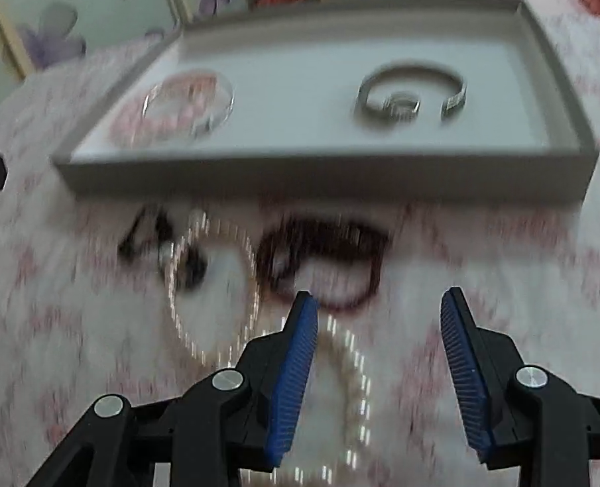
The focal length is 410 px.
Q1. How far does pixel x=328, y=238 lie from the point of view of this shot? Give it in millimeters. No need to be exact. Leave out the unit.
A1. 179

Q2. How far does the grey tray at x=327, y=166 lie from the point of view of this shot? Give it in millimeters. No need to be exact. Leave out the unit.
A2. 178

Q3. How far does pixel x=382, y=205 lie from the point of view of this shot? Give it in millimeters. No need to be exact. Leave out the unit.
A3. 191

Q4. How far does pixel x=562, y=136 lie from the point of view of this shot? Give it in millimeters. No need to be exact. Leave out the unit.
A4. 178

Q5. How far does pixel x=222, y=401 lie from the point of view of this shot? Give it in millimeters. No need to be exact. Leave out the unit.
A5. 75

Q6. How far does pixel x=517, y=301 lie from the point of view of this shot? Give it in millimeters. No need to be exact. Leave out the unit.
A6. 144

